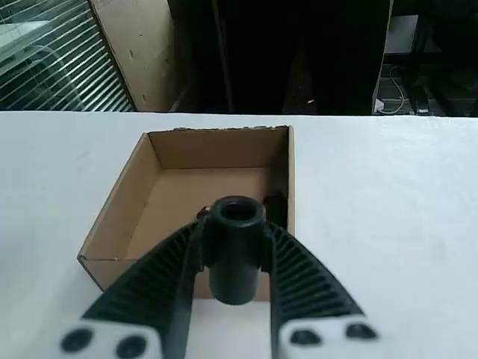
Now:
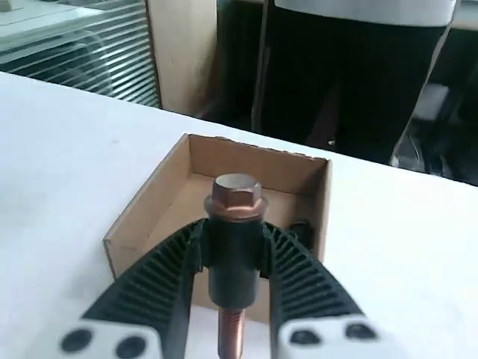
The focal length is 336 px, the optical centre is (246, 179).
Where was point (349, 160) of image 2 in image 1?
[313, 120]
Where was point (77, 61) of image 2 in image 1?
[36, 79]
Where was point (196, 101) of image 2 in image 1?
[169, 90]
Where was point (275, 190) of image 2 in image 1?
[246, 167]
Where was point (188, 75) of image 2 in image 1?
[153, 66]
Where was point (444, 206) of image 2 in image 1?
[415, 145]
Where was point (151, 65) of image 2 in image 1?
[112, 64]
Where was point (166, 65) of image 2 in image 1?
[128, 61]
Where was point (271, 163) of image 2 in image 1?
[234, 142]
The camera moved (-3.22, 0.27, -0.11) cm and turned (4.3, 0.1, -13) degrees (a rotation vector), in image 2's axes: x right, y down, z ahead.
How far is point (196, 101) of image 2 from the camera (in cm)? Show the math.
In image 1: (169, 90)
Lens distortion: small
Without the rotation = (169, 90) rotated by (-4.3, -0.1, 13) degrees = (189, 102)
Parallax in x = 189 - 196 = -7 px, too small to triangulate
Estimated depth ≈ 134.6 cm
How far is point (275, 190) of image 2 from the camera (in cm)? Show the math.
In image 1: (246, 167)
Lens distortion: small
Without the rotation = (246, 167) rotated by (-4.3, -0.1, 13) degrees = (245, 192)
Parallax in x = 245 - 275 = -30 px
Pixels from centre = 245 - 246 = -1 px
Depth = (focal length × move right - pixels from centre × move ahead) / parallax = (336 × (-3.22) - (-1) × (-0.11)) / (-30) = (-1081.92 - 0.11) / (-30) = -1082.03 / (-30) = 36.1 cm
